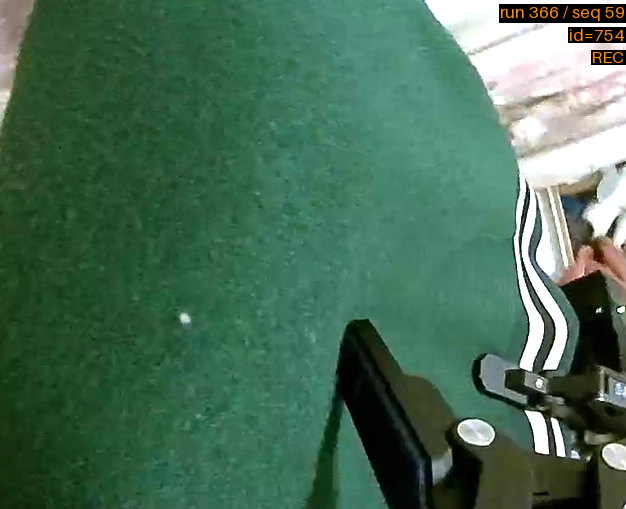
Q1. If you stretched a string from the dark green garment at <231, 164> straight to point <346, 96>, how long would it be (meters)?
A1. Roughly 0.041 m in a straight line.

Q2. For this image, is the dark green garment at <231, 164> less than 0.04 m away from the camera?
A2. nope

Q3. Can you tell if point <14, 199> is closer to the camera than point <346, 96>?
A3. yep

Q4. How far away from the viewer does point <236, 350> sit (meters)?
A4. About 0.081 m.

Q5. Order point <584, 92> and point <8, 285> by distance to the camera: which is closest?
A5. I'd say point <8, 285>.

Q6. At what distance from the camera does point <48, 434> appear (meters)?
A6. It's 0.064 m away.

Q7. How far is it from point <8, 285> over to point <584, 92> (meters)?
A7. It comes to 1.398 m.

